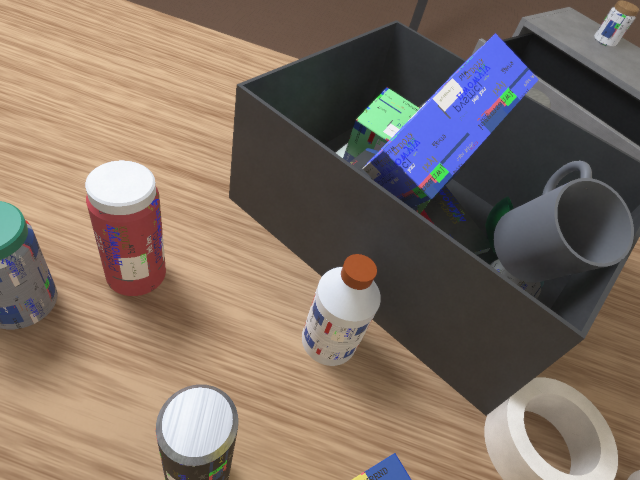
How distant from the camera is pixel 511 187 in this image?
679 millimetres

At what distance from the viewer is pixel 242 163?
1.854 feet

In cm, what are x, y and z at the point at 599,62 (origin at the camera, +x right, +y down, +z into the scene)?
(69.9, -44.4, 119.3)

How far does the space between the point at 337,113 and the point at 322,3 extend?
205.7 cm

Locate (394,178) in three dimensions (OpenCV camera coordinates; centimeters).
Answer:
(7.5, -6.2, 48.3)

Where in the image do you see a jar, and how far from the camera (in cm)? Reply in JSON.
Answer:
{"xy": [127, 226], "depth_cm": 42.1}

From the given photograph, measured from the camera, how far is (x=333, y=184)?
0.477m

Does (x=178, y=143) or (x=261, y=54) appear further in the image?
(x=261, y=54)

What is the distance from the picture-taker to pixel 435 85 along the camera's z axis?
67.8 centimetres

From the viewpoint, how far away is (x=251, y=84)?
51.1cm

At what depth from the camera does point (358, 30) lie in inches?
92.95

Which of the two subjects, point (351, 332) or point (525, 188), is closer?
point (351, 332)

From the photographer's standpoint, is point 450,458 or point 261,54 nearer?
point 450,458

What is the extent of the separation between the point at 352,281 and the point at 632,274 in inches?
19.62

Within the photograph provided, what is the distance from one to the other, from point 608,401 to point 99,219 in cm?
57.0

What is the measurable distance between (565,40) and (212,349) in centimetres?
123.5

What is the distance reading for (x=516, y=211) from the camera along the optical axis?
50.8 cm

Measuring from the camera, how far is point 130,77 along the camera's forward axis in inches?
29.52
